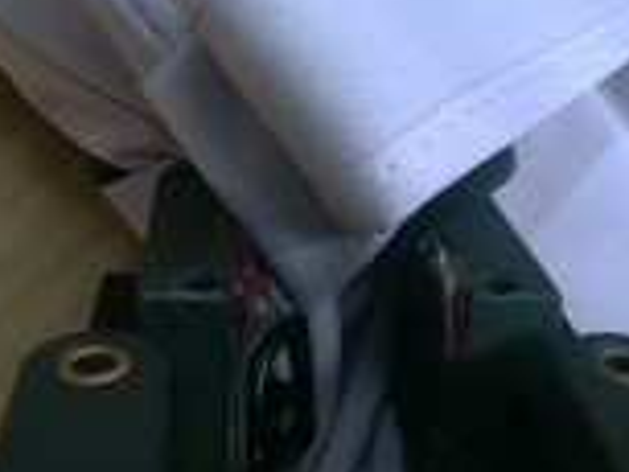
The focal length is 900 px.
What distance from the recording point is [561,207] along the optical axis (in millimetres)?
117

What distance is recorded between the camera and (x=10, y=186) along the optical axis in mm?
129

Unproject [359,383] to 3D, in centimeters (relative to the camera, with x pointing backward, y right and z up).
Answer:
(-9.4, 0.4, -1.5)

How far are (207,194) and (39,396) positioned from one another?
0.114 feet

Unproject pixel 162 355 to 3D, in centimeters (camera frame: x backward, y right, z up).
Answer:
(-7.3, -1.3, -1.0)

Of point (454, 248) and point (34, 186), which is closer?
point (454, 248)

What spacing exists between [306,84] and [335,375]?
30 millimetres

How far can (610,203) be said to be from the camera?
0.395 ft

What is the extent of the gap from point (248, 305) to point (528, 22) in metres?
0.042

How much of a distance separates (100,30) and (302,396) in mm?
46

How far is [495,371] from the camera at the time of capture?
81mm

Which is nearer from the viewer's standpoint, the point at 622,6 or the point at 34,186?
the point at 622,6

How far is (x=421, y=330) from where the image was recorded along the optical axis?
8.7 centimetres

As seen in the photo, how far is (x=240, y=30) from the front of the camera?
0.270ft

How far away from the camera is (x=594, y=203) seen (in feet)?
0.392

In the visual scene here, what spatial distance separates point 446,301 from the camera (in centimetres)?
8.1

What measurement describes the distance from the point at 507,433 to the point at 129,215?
6.3 centimetres

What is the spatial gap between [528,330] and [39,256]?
75 millimetres

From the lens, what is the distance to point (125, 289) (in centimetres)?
9.0

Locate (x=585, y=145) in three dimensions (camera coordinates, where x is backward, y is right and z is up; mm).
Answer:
(-125, 36, 12)
